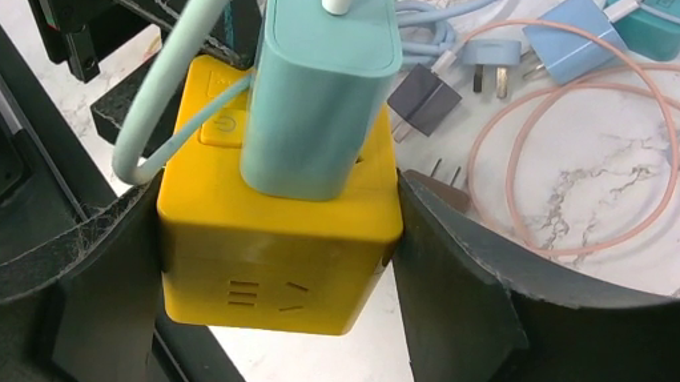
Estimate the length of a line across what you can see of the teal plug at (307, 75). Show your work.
True size ≈ 2.6 cm
Endpoints: (256, 67), (389, 89)
Size in pixels = sqrt((389 - 256)^2 + (89 - 67)^2) = 135 px
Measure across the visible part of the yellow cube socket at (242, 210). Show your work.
True size ≈ 5.8 cm
Endpoints: (157, 204), (401, 223)
Size in pixels = sqrt((401 - 157)^2 + (223 - 204)^2) = 245 px
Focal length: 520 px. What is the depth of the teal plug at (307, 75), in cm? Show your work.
Depth = focal length * true size / size in pixels = 520 * 2.6 / 135 = 10.0 cm
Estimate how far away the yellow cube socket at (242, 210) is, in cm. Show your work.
Depth = focal length * true size / size in pixels = 520 * 5.8 / 245 = 12.3 cm
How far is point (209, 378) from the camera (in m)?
0.320
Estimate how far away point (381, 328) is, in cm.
30.1
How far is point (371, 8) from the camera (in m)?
0.104
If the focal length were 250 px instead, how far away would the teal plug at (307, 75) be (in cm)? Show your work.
Depth = focal length * true size / size in pixels = 250 * 2.6 / 135 = 4.8 cm
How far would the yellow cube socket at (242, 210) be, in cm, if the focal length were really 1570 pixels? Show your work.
Depth = focal length * true size / size in pixels = 1570 * 5.8 / 245 = 37.2 cm
